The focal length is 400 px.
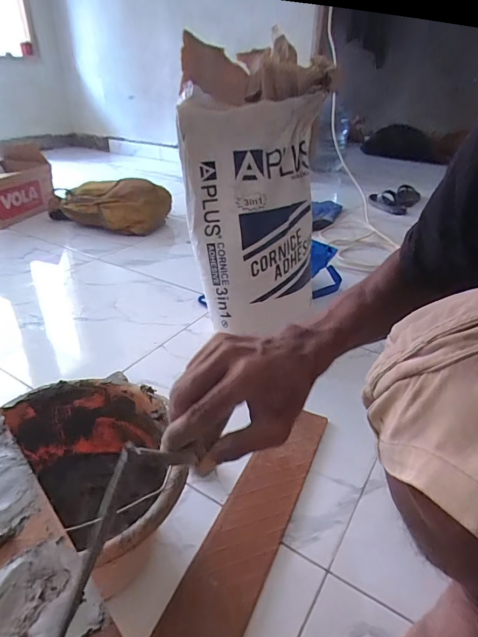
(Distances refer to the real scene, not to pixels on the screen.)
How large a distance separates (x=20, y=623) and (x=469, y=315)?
325 millimetres

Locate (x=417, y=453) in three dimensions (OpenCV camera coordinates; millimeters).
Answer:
(83, 63, 188)

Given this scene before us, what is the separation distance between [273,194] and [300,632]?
0.680 meters

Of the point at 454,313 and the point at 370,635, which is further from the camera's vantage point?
the point at 370,635

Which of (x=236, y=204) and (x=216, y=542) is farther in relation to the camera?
(x=236, y=204)

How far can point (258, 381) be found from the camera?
12.01 inches

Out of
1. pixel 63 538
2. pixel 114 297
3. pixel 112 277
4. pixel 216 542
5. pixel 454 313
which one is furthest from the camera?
pixel 112 277

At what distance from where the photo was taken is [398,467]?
202mm

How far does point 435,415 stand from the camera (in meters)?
0.186

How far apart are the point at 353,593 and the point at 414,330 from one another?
0.428m

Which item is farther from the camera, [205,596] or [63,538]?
[205,596]

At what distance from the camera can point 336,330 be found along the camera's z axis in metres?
0.380

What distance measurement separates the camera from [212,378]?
11.96 inches

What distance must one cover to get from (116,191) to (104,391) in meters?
1.087

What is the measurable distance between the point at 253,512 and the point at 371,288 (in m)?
0.348

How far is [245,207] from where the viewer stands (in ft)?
2.541

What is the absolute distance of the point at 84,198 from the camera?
1473 millimetres

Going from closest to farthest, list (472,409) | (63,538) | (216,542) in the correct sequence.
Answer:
(472,409)
(63,538)
(216,542)

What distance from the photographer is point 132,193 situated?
144.7cm

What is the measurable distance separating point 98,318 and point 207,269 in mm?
350

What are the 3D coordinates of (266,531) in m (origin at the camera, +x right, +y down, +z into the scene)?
(0.036, 0.282, 0.536)

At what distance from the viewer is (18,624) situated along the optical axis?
25.9 cm

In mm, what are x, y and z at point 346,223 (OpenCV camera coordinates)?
(440, -391, 1656)
